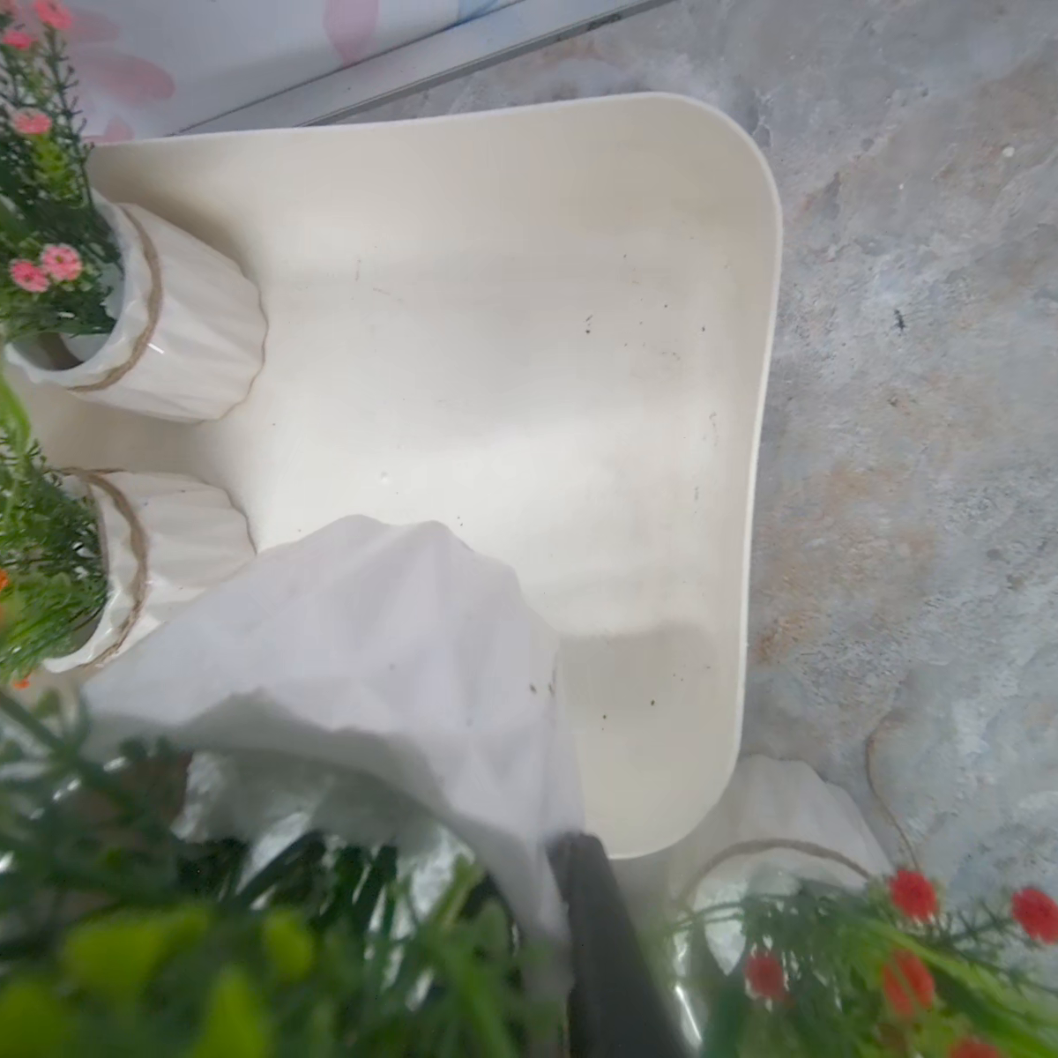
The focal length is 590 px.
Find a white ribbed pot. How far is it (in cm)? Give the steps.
Position in the image: (177, 361)
Opposite edges: (107, 405), (201, 242)
Apparent size = √((201 - 107)² + (405 - 242)²) = 188 px
Actual size ≈ 8.3 cm
Distance from the camera = focal length × actual size / apparent size = 590 × 8.3 / 188 = 26.0 cm
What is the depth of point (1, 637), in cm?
22.5
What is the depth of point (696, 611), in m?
0.265
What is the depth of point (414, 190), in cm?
27.7
